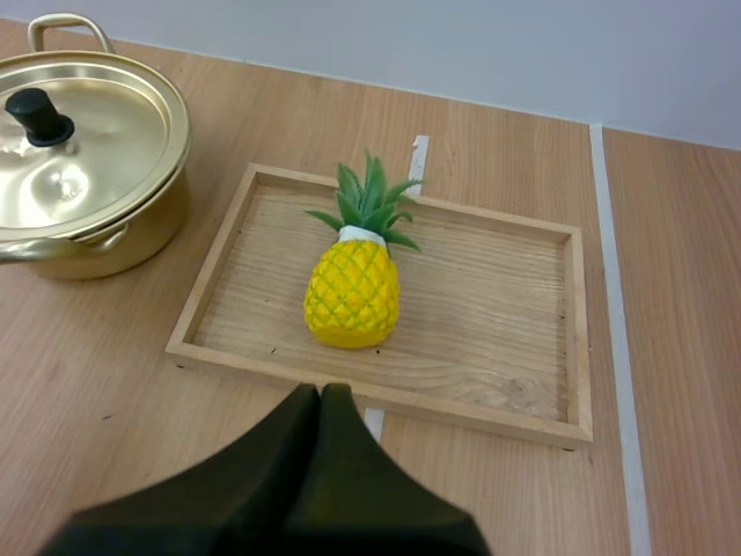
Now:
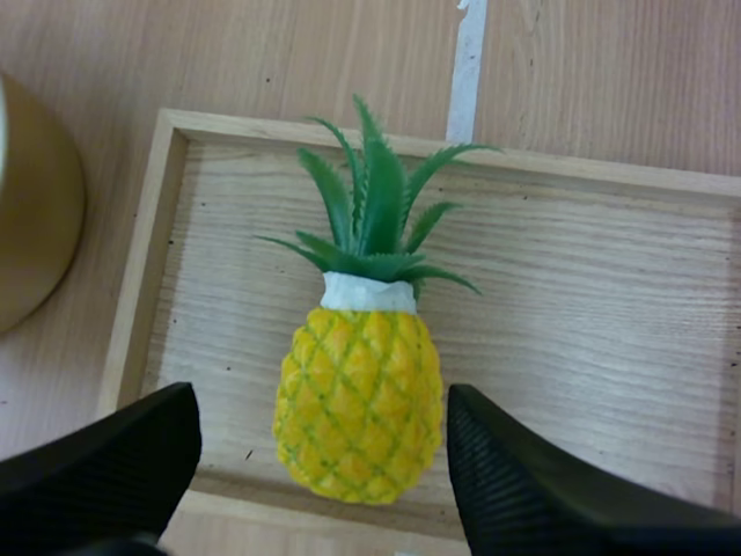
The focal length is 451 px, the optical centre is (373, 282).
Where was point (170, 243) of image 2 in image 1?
[239, 232]
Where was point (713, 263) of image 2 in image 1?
[548, 267]
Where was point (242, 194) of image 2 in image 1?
[287, 212]
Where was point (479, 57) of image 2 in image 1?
[423, 167]
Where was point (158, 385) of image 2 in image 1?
[218, 307]
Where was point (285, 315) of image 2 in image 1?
[305, 274]
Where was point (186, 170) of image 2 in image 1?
[255, 197]
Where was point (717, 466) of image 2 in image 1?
[557, 370]
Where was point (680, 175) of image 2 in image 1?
[523, 218]
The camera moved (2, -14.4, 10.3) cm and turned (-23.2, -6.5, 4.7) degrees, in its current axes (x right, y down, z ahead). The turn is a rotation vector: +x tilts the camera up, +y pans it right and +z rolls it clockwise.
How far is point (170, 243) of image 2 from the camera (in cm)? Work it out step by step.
Same point in image 1: (239, 232)
Lens distortion: small
Without the rotation = (239, 232) rotated by (23.2, 6.5, -4.7) degrees = (268, 43)
Disparity in y = 43 - 243 = -200 px
Pixels from centre = 43 - 282 = -239 px
Depth = (focal length * move down - pixels from centre * move ahead) / disparity = (451 * (-14.4) - (-239) * 10.3) / (-200) = (-6494.4 - (-2461.7)) / (-200) = -4032.7 / (-200) = 20.2 cm
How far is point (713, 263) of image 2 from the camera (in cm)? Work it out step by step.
Same point in image 1: (548, 267)
Lens distortion: small
Without the rotation = (548, 267) rotated by (23.2, 6.5, -4.7) degrees = (624, 44)
Disparity in y = 44 - 263 = -219 px
Pixels from centre = 44 - 282 = -238 px
Depth = (focal length * move down - pixels from centre * move ahead) / disparity = (451 * (-14.4) - (-238) * 10.3) / (-219) = (-6494.4 - (-2451.4)) / (-219) = -4043 / (-219) = 18.5 cm
